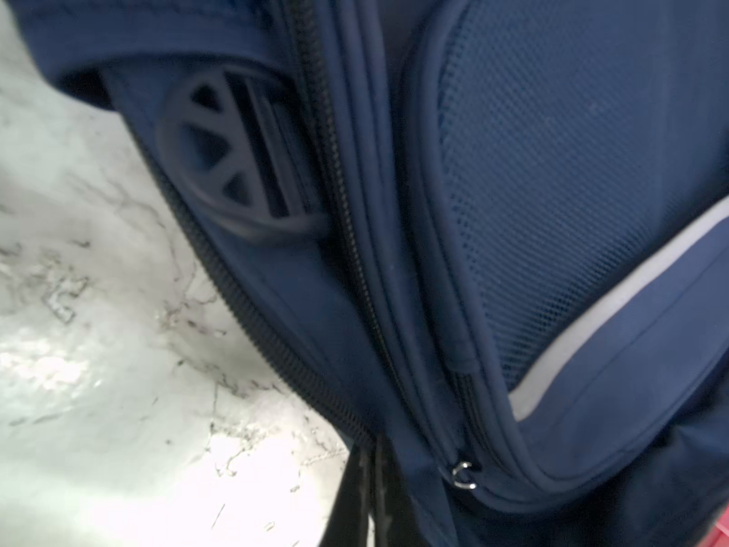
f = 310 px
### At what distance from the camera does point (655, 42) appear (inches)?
4.2 inches

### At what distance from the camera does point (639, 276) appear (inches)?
4.3 inches

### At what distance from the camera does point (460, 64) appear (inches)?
2.7 inches

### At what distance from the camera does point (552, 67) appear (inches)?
3.3 inches

